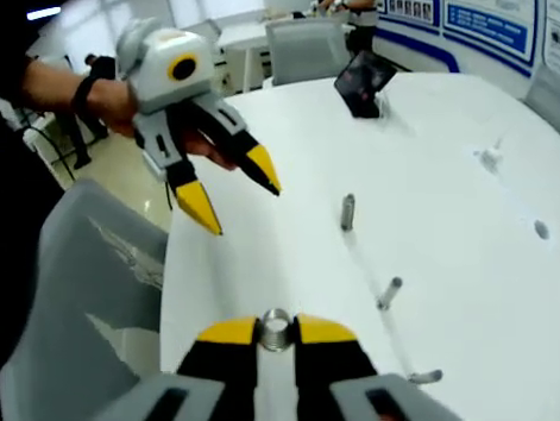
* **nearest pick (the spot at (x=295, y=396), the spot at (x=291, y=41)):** The spot at (x=295, y=396).
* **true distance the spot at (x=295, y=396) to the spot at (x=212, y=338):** 179 mm.
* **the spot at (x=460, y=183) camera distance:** 341 mm.
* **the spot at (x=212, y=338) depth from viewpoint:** 82 mm.
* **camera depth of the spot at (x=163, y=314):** 267 mm.
